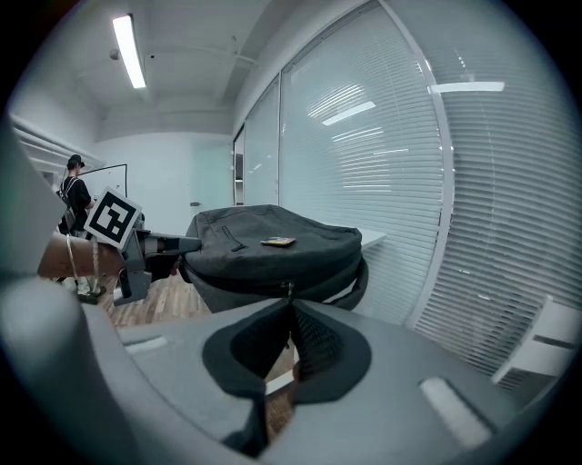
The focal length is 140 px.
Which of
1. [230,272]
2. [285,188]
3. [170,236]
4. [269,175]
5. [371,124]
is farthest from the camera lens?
[269,175]

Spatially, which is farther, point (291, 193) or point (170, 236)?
point (291, 193)

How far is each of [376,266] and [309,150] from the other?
31.52 inches

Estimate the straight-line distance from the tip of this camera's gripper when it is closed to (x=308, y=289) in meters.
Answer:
0.050

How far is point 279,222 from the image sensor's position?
435mm

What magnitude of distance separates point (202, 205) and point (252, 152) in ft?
5.306

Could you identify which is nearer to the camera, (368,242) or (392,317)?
(368,242)

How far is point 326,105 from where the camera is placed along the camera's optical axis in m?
0.649

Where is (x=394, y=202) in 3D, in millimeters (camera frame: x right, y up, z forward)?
(412, 123, 487)

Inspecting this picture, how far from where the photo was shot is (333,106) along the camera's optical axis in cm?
61.8

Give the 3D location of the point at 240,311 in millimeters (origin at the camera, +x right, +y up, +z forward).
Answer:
(-36, -54, 82)

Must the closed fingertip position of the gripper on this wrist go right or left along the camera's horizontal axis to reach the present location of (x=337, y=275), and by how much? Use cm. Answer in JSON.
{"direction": "right", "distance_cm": 6.3}

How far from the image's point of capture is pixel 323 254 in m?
0.153

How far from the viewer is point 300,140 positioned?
886mm

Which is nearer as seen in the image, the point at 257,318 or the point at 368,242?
the point at 257,318

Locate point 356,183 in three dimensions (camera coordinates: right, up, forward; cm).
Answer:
(30.5, 23.7, 61.2)

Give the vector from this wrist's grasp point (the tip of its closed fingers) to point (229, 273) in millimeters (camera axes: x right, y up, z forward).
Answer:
(-59, 10, 24)

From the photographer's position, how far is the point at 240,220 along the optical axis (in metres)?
0.389

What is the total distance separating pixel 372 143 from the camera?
509 mm

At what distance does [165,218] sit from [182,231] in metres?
0.412

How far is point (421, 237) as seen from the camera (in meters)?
0.410

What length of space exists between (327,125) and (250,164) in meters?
1.362

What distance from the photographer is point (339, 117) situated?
1.987 feet

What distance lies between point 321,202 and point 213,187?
2.594 meters

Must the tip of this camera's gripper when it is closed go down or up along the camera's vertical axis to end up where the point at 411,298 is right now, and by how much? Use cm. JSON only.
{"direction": "down", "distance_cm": 23.2}

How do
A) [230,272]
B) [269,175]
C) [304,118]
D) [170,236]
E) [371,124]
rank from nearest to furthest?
1. [230,272]
2. [170,236]
3. [371,124]
4. [304,118]
5. [269,175]

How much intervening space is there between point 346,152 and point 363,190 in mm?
223
